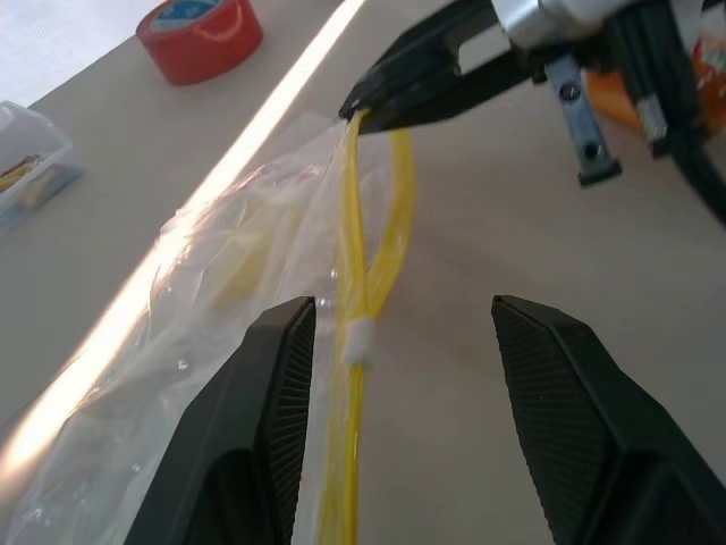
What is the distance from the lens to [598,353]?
0.231 feet

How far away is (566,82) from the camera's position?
0.146 m

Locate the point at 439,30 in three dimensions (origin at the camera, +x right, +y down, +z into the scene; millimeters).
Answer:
(26, -86, 158)

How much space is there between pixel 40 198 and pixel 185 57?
0.188 meters

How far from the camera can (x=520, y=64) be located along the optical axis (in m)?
0.161

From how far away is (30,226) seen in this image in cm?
37.0

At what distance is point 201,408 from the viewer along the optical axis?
0.065 m

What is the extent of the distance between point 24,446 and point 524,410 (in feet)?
0.848

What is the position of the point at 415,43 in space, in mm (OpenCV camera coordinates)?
(19, -84, 162)

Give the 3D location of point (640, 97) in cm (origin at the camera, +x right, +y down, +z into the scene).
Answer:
(7.9, -5.1, 12.8)

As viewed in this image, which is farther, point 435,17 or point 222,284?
point 222,284

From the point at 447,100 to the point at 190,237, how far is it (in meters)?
0.192

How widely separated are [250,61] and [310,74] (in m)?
0.096

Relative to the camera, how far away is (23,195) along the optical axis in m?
0.382

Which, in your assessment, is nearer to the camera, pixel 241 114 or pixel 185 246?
pixel 185 246

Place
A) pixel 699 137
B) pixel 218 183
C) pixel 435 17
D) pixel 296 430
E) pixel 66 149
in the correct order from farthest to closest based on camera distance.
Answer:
pixel 66 149, pixel 218 183, pixel 435 17, pixel 699 137, pixel 296 430

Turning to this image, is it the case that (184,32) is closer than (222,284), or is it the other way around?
(222,284)

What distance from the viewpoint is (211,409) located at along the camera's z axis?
0.064 metres

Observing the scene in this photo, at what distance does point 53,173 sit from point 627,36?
1.428 ft

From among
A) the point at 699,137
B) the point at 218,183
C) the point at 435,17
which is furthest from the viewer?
the point at 218,183

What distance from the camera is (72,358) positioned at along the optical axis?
0.857 ft

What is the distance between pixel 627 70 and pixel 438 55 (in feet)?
0.205

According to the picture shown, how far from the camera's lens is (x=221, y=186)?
12.72 inches
